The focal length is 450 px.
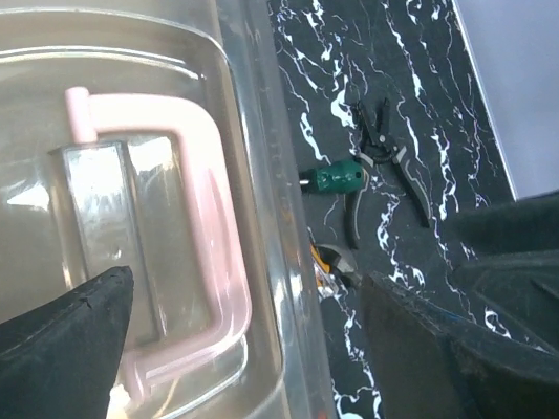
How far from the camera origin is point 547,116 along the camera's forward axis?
2.103 ft

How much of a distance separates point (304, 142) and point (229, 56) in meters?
0.283

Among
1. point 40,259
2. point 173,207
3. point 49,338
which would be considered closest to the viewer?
point 49,338

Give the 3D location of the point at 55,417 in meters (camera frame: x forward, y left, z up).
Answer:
(0.087, 0.046, -0.042)

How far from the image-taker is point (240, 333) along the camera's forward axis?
195mm

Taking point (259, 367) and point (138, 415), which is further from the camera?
point (259, 367)

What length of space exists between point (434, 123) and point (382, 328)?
507mm

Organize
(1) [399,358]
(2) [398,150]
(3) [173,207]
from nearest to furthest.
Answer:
1. (1) [399,358]
2. (3) [173,207]
3. (2) [398,150]

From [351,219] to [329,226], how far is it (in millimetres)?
27

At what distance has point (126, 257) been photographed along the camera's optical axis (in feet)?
0.555

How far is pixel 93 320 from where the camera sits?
10.9 centimetres

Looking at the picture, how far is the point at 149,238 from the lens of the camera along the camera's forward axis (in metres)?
0.178

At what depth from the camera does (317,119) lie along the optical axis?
1.598 feet

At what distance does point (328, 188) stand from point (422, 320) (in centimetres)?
36.9

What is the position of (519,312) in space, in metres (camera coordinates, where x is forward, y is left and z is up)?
(0.220, -0.114, -0.049)

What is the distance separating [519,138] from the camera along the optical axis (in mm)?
668

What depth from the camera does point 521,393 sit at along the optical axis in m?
0.062

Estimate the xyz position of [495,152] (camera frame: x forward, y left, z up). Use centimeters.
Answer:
(64.7, -29.8, 7.9)

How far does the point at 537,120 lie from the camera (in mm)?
654

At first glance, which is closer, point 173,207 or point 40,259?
point 40,259

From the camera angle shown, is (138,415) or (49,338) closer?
(49,338)

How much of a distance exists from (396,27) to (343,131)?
156 millimetres

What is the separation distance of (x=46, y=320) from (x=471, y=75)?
645 millimetres
